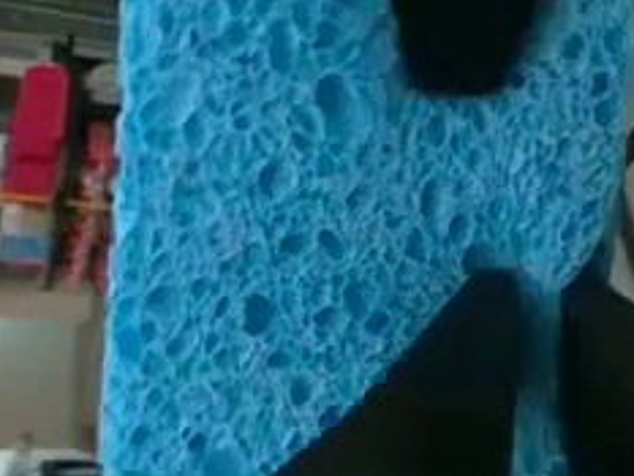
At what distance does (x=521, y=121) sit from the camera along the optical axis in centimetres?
10.0

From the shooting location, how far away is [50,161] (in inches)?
117.29

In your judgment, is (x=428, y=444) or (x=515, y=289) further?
(x=515, y=289)

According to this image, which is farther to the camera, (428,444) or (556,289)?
(556,289)

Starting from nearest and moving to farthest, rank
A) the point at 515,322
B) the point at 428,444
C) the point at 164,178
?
the point at 428,444
the point at 515,322
the point at 164,178

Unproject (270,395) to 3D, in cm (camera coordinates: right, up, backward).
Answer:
(-0.5, -1.9, -11.4)

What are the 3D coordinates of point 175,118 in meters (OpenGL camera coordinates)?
(-0.017, 0.015, -0.110)

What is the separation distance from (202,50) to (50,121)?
116.90 inches

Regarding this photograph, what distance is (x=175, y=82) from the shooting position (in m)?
0.109

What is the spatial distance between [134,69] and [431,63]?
0.036 metres

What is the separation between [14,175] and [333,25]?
3.061 metres

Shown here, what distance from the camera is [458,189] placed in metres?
0.103

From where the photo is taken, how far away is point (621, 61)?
96 millimetres

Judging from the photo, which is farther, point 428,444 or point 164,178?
point 164,178

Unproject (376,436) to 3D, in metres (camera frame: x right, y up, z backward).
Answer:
(0.005, -0.015, -0.067)

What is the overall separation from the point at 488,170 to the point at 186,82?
0.038 m

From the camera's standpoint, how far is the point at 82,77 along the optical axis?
9.866 feet

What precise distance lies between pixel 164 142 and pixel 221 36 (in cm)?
1.5

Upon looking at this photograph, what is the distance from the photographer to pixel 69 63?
302.9 cm

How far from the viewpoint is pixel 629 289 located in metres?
2.064

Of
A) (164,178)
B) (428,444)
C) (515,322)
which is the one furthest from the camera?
(164,178)

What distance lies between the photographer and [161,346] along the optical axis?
11.4 cm

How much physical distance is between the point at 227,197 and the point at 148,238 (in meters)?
0.011
